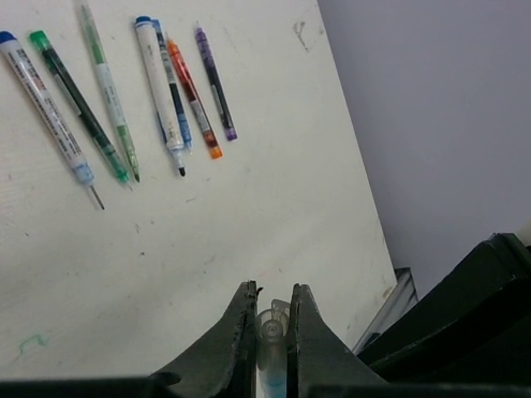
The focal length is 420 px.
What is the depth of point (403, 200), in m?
0.755
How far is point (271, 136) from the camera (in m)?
0.501
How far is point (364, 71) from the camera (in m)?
0.711
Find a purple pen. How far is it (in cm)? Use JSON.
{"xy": [204, 46], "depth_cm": 41.7}
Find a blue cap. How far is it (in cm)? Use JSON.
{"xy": [3, 35], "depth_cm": 25.9}
